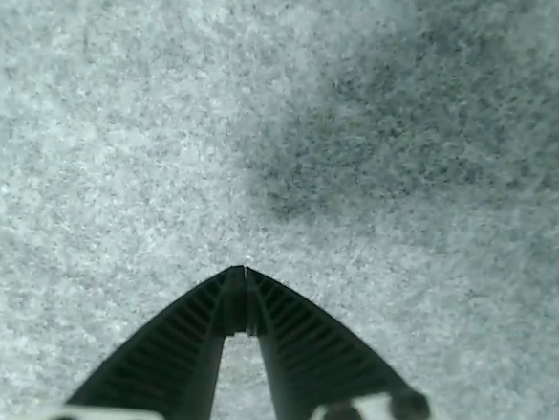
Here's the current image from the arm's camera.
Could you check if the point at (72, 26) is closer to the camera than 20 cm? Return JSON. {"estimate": true}
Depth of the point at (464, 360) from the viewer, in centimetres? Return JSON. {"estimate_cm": 17.0}
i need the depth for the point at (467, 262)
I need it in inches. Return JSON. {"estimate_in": 6.0}
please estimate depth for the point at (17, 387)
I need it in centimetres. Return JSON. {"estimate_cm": 17.0}
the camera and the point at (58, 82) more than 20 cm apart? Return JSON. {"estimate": false}
